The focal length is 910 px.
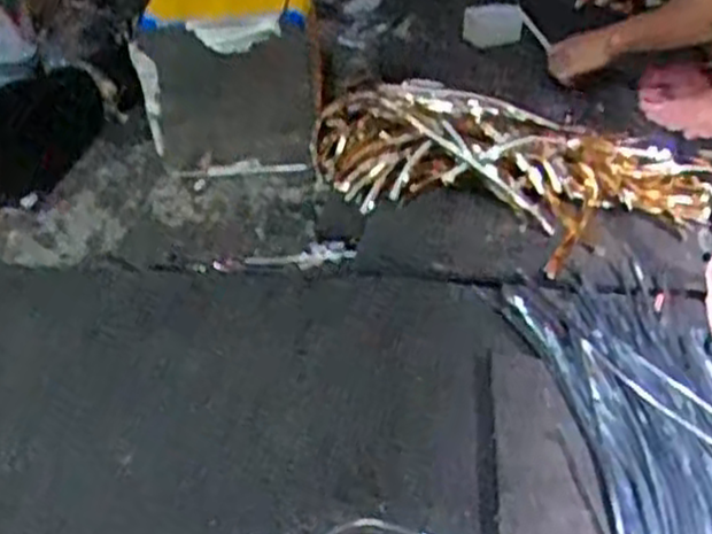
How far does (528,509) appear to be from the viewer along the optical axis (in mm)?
842

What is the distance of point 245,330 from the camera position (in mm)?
1043

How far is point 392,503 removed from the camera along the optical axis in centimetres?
83.9

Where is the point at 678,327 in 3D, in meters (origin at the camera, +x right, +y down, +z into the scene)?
(0.370, 0.070, 1.025)

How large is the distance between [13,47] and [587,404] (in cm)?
132.0

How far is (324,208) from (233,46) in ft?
0.879

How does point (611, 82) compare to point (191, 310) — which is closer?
point (191, 310)

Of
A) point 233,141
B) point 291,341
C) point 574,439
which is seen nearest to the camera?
point 574,439

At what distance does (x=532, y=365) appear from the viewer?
3.185 ft

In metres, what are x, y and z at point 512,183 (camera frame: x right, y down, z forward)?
(0.214, -0.114, 1.229)

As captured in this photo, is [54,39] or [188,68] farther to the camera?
[54,39]

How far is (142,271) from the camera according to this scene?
119.4cm

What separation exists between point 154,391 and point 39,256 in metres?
0.367

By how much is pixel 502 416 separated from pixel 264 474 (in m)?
0.247

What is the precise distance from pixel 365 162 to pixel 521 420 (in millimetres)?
550

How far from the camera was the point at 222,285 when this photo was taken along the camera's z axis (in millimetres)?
1137

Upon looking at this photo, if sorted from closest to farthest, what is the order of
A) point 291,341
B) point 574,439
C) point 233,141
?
point 574,439
point 291,341
point 233,141

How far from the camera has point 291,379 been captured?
956 mm

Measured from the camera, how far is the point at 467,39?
172.8 cm

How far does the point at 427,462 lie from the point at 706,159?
2.319 feet

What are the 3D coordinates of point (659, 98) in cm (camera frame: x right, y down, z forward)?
(49.4, -27.5, 145.2)

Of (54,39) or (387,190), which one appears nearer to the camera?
(387,190)

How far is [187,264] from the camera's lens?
46.77 inches
